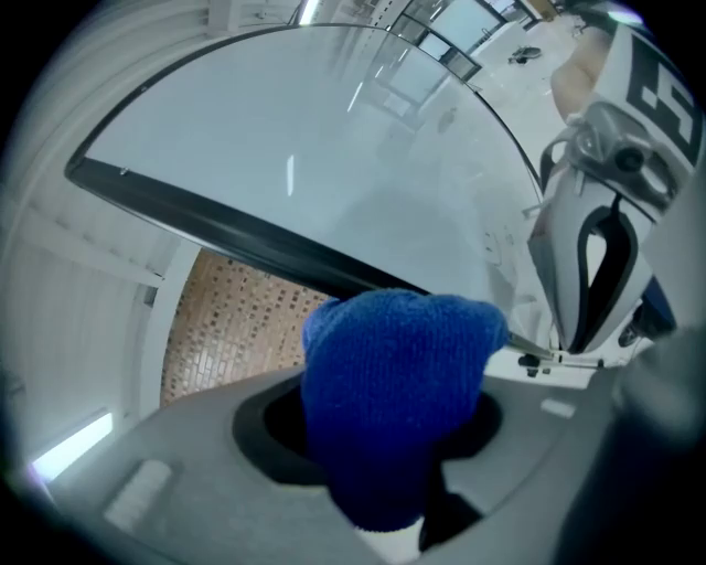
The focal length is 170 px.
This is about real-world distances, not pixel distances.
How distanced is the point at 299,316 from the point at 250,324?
0.390 meters

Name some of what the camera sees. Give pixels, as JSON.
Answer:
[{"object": "bunched blue knitted cloth", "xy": [397, 386]}]

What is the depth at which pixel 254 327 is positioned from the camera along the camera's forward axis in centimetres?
114.8

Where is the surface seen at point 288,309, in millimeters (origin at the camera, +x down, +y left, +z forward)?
(224, 583, 1292)

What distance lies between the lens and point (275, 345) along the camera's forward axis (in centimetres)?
118.5

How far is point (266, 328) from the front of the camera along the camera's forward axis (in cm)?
118.7

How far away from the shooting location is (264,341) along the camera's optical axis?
1158 millimetres

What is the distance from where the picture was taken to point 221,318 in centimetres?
105.0

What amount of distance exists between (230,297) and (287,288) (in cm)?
46.6

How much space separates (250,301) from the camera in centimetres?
117.5

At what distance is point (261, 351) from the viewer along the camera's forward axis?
1131 millimetres

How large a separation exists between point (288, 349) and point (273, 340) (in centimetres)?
14.0

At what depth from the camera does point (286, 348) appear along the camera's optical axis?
3.989 ft

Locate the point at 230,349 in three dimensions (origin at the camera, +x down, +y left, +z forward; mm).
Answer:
(508, 982, 1030)

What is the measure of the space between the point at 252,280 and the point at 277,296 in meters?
0.242
